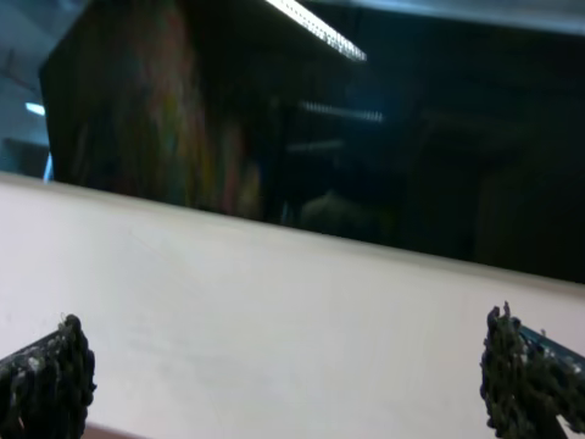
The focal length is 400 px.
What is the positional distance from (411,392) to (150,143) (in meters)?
0.624

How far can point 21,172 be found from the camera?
0.766 meters

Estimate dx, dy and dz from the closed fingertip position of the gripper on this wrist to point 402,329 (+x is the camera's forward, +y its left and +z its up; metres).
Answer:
(0.535, -0.177, -0.140)

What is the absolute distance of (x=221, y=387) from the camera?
641mm

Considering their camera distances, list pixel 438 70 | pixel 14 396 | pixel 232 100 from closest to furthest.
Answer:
1. pixel 14 396
2. pixel 438 70
3. pixel 232 100

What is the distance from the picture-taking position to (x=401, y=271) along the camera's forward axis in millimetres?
641

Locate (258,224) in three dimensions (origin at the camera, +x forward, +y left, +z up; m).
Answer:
(0.687, 0.058, -0.009)

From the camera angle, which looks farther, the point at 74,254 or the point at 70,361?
the point at 74,254

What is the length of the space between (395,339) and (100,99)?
2.277 ft

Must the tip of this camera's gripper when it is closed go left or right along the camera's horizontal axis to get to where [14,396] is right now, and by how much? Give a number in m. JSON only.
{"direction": "left", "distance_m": 0.045}

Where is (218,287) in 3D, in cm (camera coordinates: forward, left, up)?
(66.0, 12.4, -11.3)

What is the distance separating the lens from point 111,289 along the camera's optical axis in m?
0.673

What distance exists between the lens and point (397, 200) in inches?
27.15

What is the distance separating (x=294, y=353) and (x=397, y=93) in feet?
1.539

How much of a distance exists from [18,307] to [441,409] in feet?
2.405

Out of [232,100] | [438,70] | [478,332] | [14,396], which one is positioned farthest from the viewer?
[232,100]

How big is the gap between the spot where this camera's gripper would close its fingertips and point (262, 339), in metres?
0.575

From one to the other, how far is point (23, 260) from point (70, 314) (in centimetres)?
13.4

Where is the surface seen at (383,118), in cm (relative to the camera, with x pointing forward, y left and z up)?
(69.3, -15.8, 17.5)

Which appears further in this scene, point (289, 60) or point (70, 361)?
point (289, 60)

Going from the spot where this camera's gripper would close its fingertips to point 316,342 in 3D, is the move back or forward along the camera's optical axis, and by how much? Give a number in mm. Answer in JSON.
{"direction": "forward", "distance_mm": 543}

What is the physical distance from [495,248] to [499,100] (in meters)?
0.247

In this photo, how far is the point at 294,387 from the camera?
0.633m

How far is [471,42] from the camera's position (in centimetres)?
64.3

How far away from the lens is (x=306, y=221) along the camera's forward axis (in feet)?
2.310

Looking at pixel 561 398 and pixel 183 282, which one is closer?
pixel 561 398

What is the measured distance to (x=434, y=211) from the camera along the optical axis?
683mm
